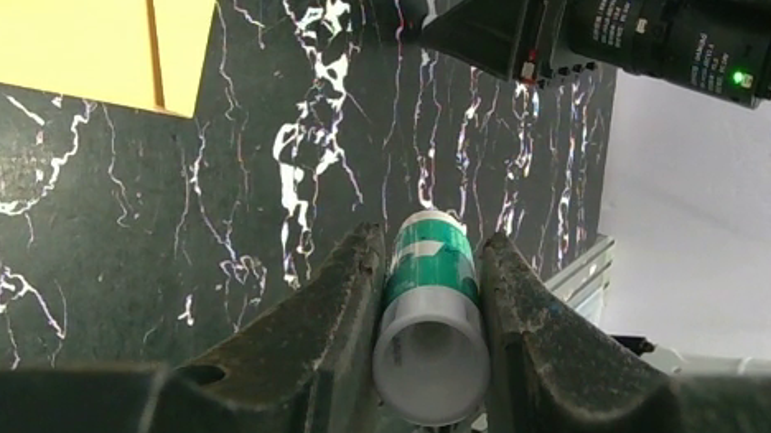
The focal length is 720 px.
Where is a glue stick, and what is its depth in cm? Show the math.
Pixel: (429, 351)
Edge pixels: (381, 318), (480, 318)
Span in the image = 480 − 381 = 99 px
True span ≈ 1.3 cm
Distance = focal length × true span / span in the image = 720 × 1.3 / 99 = 9.5 cm
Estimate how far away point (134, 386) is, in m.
0.033
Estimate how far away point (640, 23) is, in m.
0.368
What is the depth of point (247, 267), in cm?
37.2
